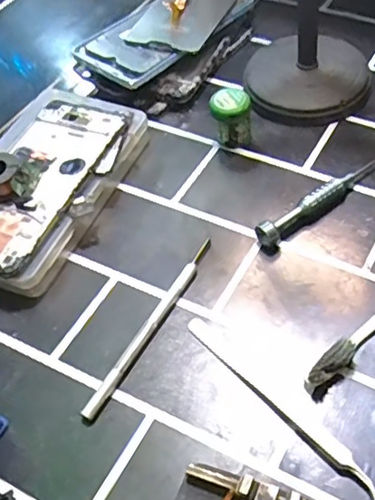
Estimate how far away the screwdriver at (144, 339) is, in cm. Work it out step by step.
Opposite edges: (211, 241), (84, 421)
Real size parallel to the image plane ≈ 13.8 cm
Size in pixels = √((211 − 84)² + (421 − 241)²) = 220 px
Focal length ≈ 580 px
Distance = focal length × real size / size in pixels = 580 × 13.8 / 220 = 36.4 cm
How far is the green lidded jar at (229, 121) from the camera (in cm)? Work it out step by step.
Opposite edges: (230, 87), (230, 148)
Real size parallel to the image plane ≈ 4.7 cm
Size in pixels = 148 − 87 = 61 px
Distance = focal length × real size / size in pixels = 580 × 4.7 / 61 = 44.7 cm
